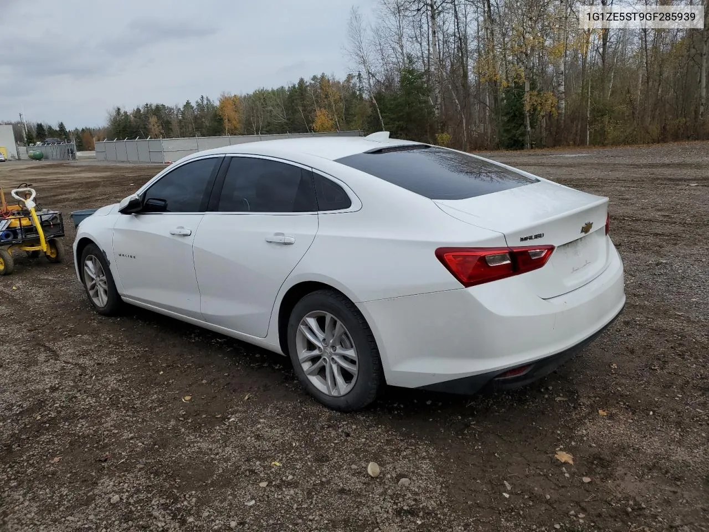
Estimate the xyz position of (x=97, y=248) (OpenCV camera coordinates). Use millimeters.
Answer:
(-2444, -166, 5133)

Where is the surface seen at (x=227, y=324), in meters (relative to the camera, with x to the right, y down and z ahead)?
(-0.90, 0.42, 3.86)

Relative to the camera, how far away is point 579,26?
85.7ft

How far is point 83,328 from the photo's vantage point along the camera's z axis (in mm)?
5047

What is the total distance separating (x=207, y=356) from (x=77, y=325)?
170 cm

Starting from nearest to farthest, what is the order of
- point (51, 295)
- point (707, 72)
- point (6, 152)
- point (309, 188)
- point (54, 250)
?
point (309, 188) < point (51, 295) < point (54, 250) < point (707, 72) < point (6, 152)

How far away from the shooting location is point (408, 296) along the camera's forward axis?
9.07ft

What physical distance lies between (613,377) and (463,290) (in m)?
1.63

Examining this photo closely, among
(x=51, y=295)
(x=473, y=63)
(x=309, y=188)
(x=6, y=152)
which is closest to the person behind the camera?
(x=309, y=188)

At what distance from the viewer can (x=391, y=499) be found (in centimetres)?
254

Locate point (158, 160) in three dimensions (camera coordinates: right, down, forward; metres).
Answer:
(-14.72, -7.93, 40.53)

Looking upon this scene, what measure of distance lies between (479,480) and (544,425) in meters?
0.65

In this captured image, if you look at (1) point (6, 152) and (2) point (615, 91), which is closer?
(2) point (615, 91)

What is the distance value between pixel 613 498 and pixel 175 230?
11.0 feet

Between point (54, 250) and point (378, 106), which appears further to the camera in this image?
point (378, 106)

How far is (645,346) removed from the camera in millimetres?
3975

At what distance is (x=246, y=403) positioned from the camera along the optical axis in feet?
11.5

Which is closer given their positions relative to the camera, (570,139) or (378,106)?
(570,139)

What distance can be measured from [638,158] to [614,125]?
862 centimetres

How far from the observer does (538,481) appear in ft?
8.54

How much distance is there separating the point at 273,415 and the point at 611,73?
97.5 feet

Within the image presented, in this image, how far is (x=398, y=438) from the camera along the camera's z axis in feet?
9.93

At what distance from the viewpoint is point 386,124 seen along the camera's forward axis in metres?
37.8
